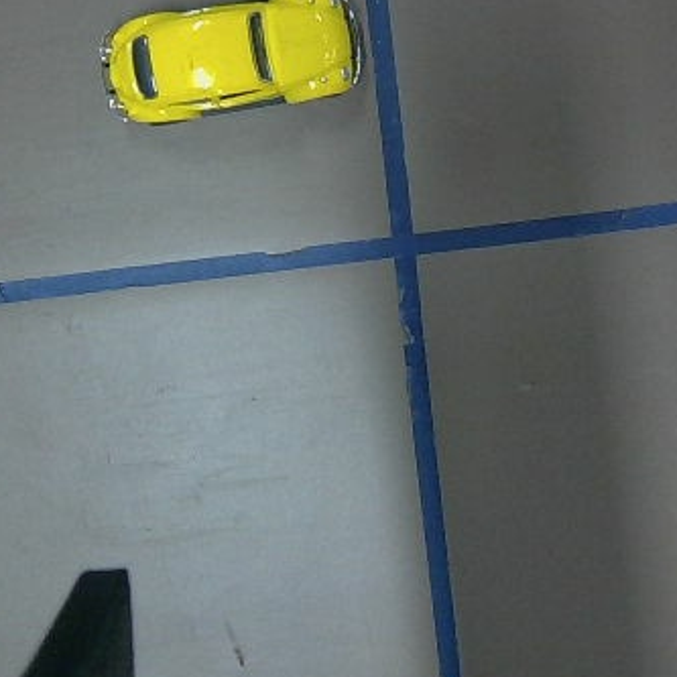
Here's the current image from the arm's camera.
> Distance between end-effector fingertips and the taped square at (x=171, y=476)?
Roughly 31.6 cm.
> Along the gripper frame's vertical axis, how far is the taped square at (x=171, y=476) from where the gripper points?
8.1 cm down.
